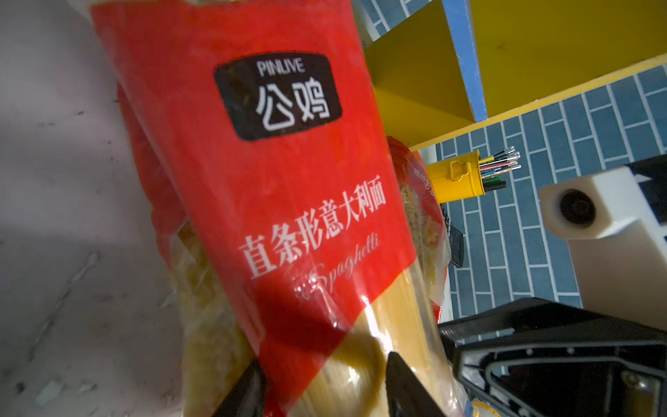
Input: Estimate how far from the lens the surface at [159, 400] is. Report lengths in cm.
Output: 11.6 centimetres
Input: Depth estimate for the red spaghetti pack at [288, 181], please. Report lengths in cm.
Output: 7.5 centimetres
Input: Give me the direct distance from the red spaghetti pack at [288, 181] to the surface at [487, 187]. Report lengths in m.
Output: 0.563 metres
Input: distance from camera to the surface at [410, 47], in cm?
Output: 33.1 centimetres
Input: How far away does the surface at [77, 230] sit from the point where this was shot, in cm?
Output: 10.2 centimetres
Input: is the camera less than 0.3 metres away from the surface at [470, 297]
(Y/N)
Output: N
